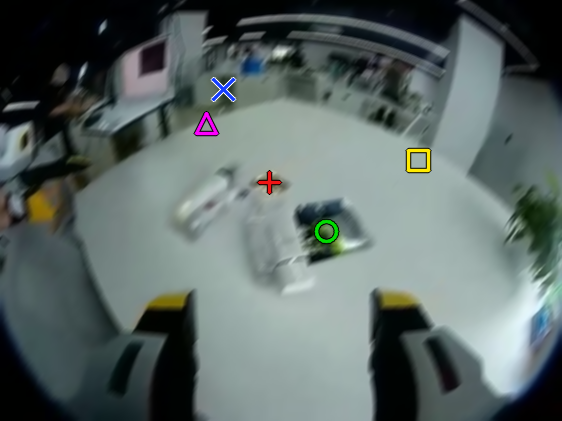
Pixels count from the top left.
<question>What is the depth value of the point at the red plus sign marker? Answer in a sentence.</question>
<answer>Along the camera's viewing axis, the point at the red plus sign marker is 403 millimeters out.</answer>
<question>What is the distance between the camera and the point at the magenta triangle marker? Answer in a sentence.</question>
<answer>The depth of the point at the magenta triangle marker is 671 millimeters.</answer>
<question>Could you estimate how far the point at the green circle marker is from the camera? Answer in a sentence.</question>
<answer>The camera depth at the point at the green circle marker is 312 millimeters.</answer>
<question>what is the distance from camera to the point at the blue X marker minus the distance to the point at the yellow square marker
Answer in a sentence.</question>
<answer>How much farther the point at the blue X marker is than the point at the yellow square marker from the camera: 2451 millimeters.</answer>
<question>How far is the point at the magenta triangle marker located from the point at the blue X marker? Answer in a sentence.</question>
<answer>The distance separating the point at the magenta triangle marker and the point at the blue X marker is roughly 3232 millimeters.</answer>
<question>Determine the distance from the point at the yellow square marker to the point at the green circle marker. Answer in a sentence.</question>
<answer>As the crow flies, the point at the yellow square marker to the point at the green circle marker is 634 millimeters.</answer>
